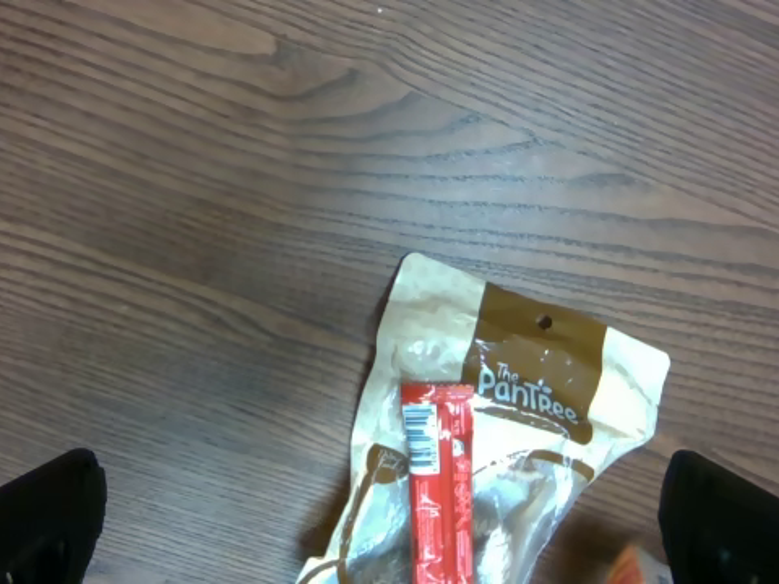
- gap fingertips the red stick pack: 0.162 metres
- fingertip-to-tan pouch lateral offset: Right: 0.084 metres
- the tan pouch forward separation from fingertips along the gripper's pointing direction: 0.140 metres
